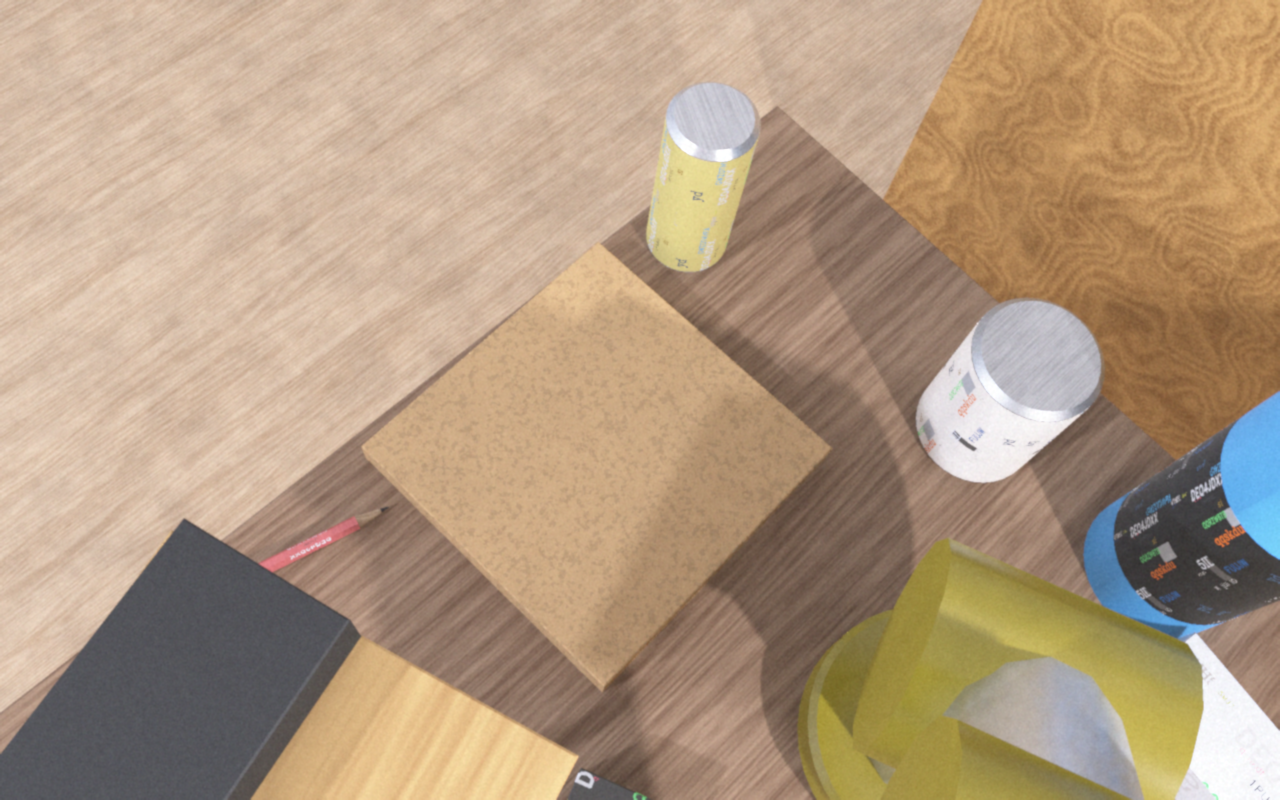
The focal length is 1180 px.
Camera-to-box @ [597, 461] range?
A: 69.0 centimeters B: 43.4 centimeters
A
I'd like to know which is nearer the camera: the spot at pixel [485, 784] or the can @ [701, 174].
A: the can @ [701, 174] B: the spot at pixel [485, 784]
B
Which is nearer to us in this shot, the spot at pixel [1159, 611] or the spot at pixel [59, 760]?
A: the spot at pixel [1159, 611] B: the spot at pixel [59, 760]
B
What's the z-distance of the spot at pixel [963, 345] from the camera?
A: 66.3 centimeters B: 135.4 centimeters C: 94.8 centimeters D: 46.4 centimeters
A
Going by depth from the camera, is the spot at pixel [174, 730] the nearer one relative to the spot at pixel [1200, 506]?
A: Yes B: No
A
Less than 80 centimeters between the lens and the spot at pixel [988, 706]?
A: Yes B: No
A
